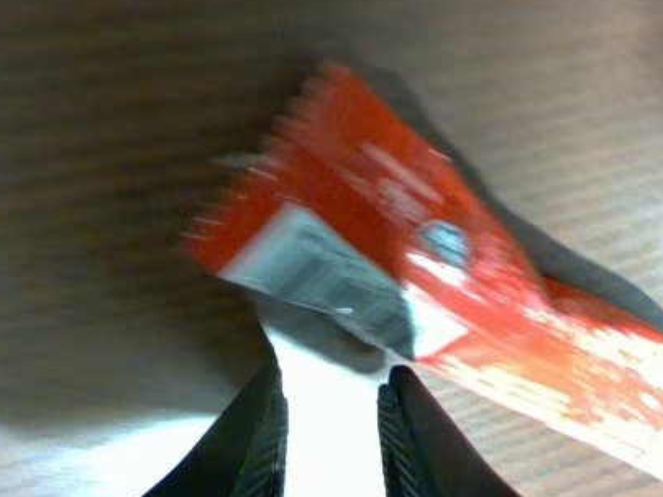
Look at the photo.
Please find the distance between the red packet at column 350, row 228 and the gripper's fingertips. Roughly 3.8 centimeters.
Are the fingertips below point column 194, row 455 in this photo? No.
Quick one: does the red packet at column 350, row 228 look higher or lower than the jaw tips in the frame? Higher.
